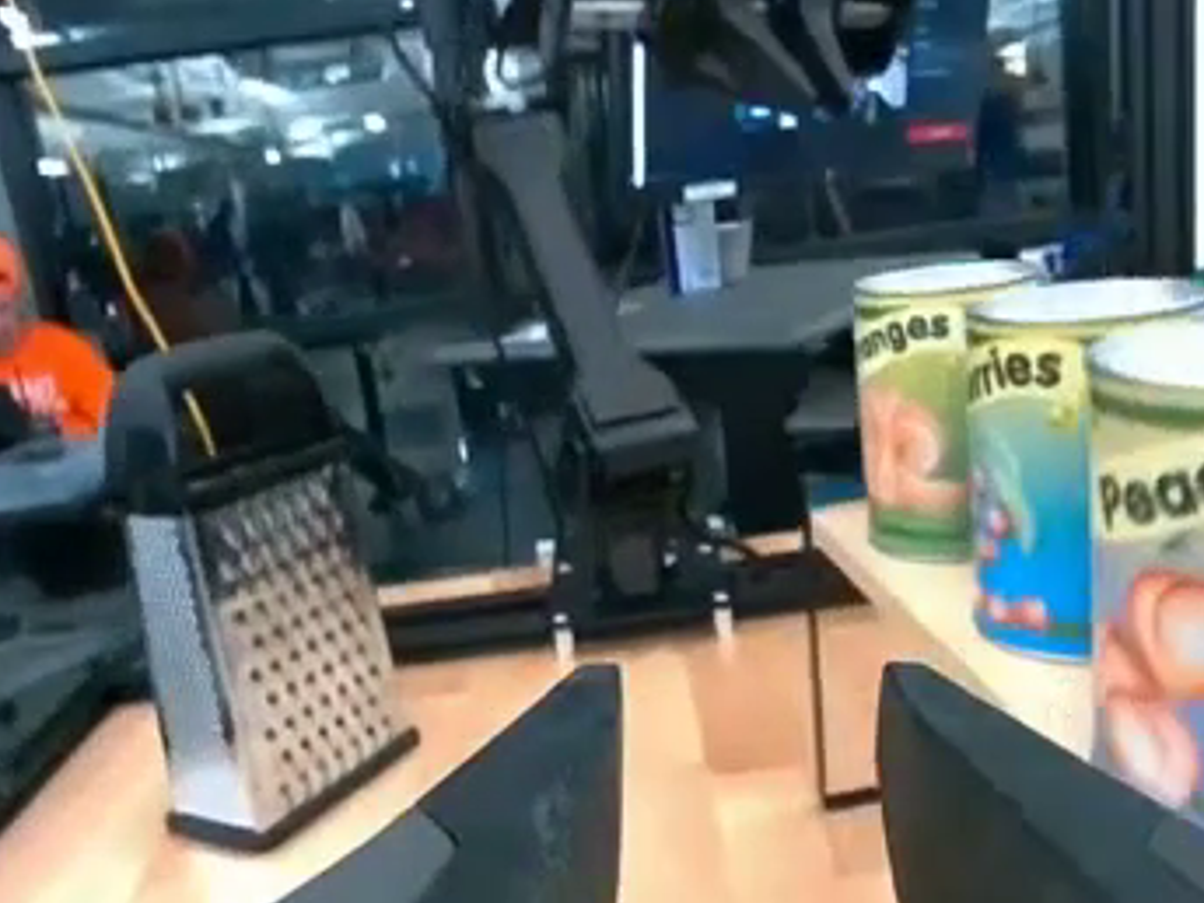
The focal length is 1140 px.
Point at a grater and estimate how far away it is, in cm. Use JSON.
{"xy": [260, 607], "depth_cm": 56.3}
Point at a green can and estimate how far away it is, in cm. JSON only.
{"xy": [915, 302], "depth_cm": 39.1}
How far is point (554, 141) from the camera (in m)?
0.82
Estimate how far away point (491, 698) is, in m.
0.70
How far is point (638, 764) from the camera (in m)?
0.60
